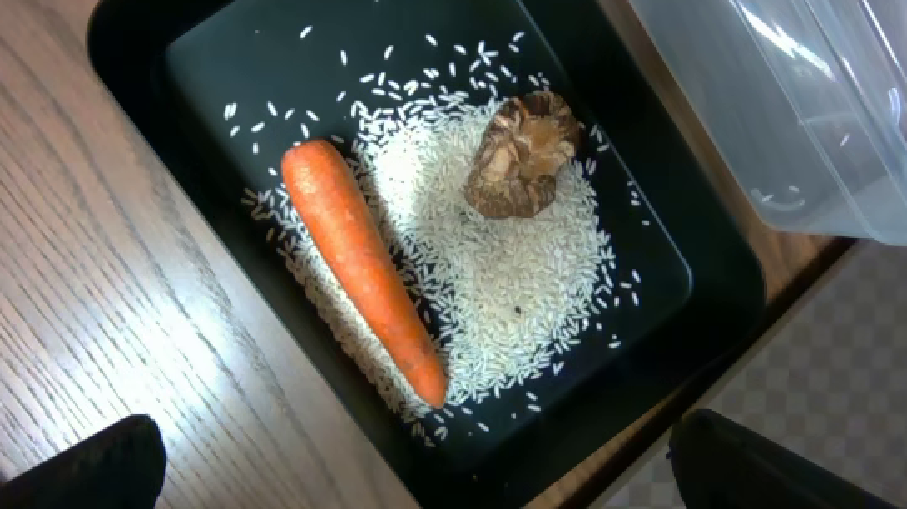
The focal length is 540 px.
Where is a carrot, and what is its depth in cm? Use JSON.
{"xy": [318, 177], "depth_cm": 22.6}
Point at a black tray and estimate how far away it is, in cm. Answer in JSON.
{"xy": [195, 47], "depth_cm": 24.6}
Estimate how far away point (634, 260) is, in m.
0.277
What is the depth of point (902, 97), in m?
0.287
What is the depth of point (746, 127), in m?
0.249
